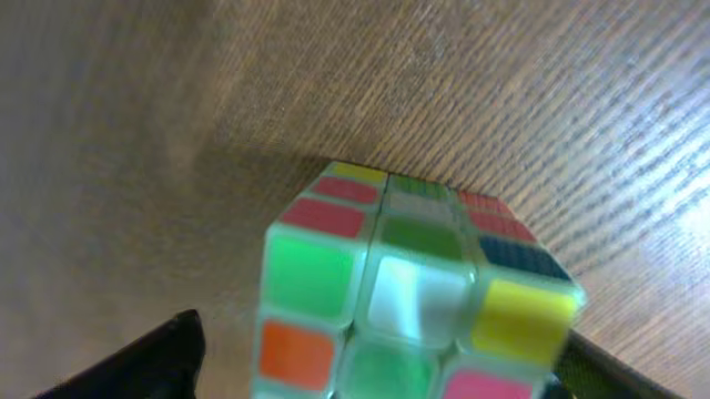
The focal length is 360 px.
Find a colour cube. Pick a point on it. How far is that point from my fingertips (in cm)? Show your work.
Where the fingertips would meet: pixel (351, 330), depth ≈ 9.5 cm
Colour cube: pixel (419, 300), depth ≈ 6.4 cm
Forward = object depth - fingertip depth = 6.4 - 9.5 = -3.1 cm
Right of the fingertips ≈ 1.2 cm
Down from the fingertips ≈ -1.6 cm
Total distance = √(forward² + right² + down²) = √((-3.1)² + 1.2² + (-1.6)²) = 3.7 cm
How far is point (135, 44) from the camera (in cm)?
11.9
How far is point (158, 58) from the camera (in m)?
0.12
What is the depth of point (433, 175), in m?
0.12
